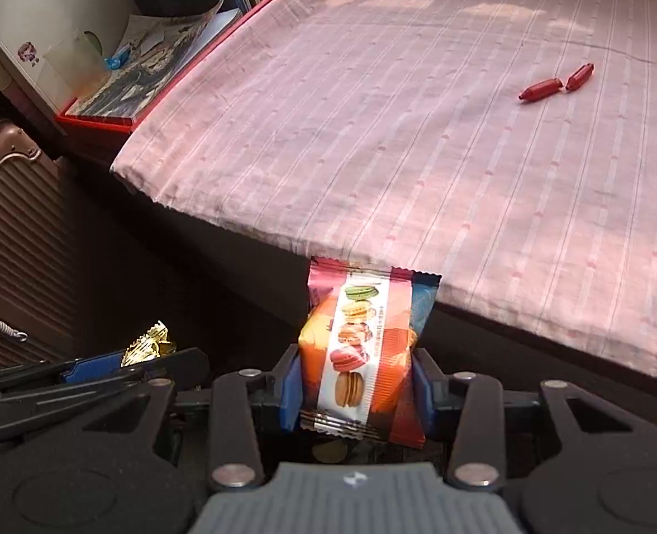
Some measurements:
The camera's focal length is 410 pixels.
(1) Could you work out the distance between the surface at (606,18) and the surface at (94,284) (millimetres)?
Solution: Around 878 mm.
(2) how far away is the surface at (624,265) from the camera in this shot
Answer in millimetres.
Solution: Around 219 mm.
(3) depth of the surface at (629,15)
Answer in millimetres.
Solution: Around 327 mm.
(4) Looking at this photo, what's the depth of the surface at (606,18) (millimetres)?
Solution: Around 333 mm.
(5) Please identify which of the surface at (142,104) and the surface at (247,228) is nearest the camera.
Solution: The surface at (247,228).
